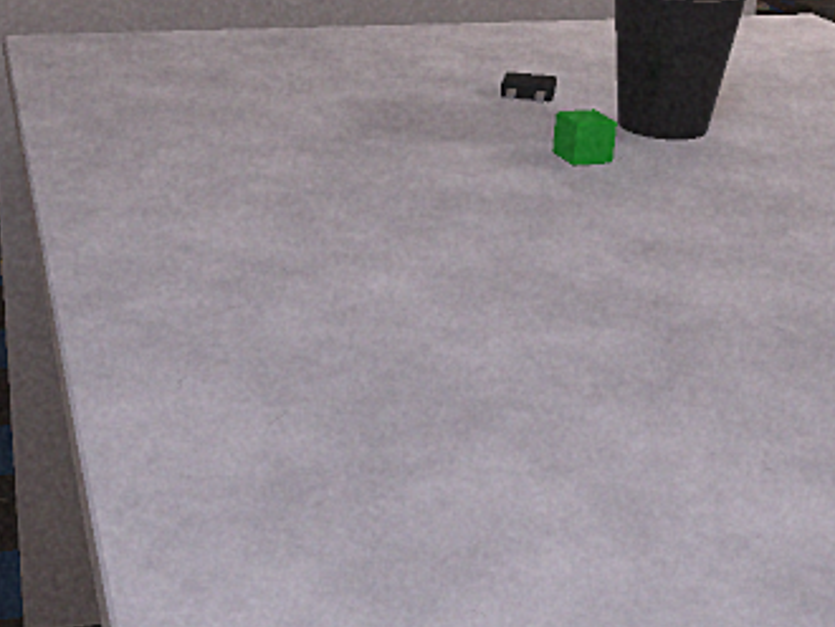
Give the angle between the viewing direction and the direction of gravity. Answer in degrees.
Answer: 65
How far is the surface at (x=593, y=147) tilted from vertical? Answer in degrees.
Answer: 0
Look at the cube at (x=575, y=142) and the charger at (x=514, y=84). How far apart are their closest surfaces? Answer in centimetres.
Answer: 9.9
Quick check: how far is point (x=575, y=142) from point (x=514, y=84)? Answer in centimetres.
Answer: 15.9
